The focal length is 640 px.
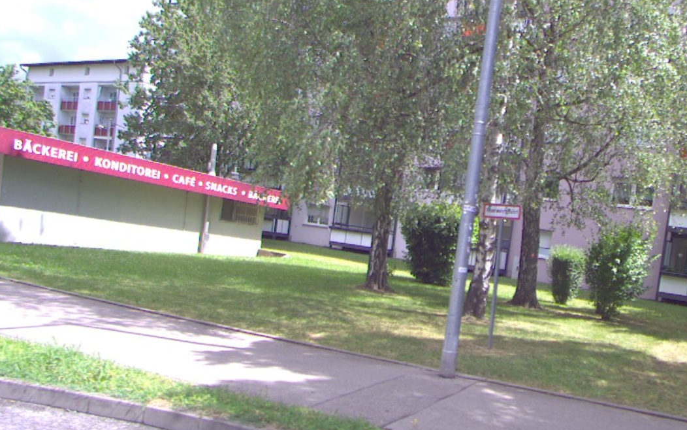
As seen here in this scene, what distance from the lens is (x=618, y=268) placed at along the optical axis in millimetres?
14930

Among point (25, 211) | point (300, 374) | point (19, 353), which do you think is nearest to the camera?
point (19, 353)

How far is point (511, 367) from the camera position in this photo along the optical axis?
787 centimetres

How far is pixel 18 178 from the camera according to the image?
22.3 m

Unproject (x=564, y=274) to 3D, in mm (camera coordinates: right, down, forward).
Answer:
(7005, 1799, 19657)

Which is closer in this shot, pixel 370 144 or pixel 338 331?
pixel 338 331

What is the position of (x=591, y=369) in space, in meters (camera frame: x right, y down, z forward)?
(3.40, 2.03, 8.37)

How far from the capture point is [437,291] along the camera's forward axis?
19.8 meters

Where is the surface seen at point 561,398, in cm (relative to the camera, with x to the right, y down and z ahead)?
(232, 186, 648)

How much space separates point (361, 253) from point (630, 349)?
28032 millimetres

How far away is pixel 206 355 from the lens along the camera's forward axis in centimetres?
736

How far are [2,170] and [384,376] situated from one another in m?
18.8

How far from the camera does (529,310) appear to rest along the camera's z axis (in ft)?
52.3

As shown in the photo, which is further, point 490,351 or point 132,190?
point 132,190

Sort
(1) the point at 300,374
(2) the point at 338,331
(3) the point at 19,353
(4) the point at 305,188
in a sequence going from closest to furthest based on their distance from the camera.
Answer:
(3) the point at 19,353, (1) the point at 300,374, (4) the point at 305,188, (2) the point at 338,331

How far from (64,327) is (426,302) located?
922 centimetres

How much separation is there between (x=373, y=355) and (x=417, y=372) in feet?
3.00

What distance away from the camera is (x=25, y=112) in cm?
6319

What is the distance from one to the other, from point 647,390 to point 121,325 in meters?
6.75

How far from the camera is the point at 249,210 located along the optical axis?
2994 cm

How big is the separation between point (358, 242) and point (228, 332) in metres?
29.1

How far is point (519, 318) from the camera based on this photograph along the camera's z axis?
14260mm

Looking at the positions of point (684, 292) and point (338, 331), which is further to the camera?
point (684, 292)
